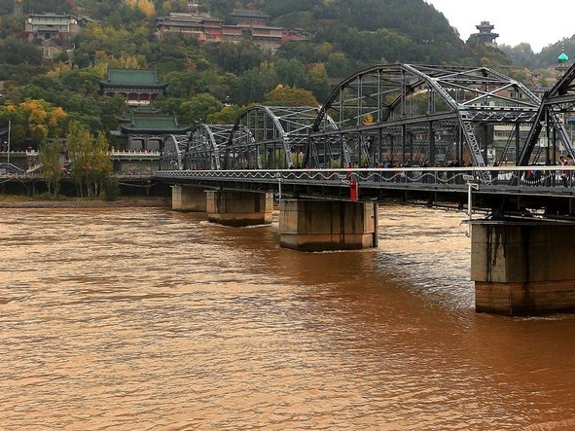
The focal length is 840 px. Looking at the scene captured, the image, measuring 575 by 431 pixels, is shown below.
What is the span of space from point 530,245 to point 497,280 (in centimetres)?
155

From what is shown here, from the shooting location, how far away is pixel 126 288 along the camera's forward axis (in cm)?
3628

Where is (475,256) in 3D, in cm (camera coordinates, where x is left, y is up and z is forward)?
(-616, -135, 2732)

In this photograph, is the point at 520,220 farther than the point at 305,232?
No

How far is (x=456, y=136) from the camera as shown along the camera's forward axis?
146 ft

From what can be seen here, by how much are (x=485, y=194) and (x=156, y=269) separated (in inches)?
830

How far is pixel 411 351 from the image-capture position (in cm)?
2316

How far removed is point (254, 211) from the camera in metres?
80.5

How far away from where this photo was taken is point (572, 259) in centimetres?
2669

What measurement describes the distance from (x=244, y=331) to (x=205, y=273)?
15.2 metres

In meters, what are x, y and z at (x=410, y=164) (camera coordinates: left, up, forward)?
(-7.93, 3.26, 53.98)

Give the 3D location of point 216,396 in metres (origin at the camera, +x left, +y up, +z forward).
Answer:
(1.51, -3.95, 19.07)

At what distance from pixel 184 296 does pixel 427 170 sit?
1085cm

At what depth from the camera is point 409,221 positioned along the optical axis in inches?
2995

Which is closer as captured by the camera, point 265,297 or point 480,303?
point 480,303

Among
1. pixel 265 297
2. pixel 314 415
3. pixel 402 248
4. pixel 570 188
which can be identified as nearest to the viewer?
pixel 314 415

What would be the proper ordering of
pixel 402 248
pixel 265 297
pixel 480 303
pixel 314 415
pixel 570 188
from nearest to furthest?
pixel 314 415, pixel 570 188, pixel 480 303, pixel 265 297, pixel 402 248

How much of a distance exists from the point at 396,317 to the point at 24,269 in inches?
864

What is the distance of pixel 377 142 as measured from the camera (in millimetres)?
53292

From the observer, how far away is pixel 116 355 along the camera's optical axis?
2337 cm

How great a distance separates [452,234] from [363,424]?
1795 inches

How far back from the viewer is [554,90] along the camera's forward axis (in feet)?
90.7
